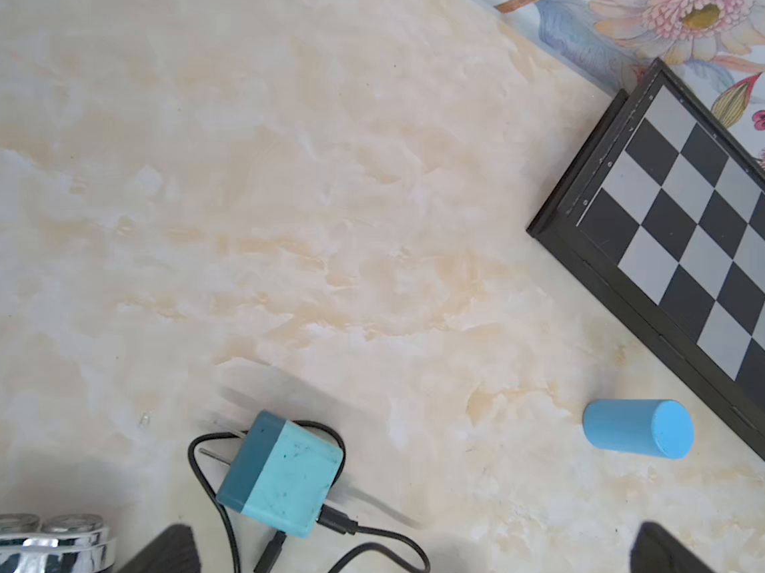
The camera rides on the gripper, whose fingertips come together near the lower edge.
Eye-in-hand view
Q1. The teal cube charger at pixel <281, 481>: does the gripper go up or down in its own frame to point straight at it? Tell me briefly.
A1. It's down in the gripper's frame.

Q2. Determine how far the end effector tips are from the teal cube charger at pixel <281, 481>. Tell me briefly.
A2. approx 128 millimetres

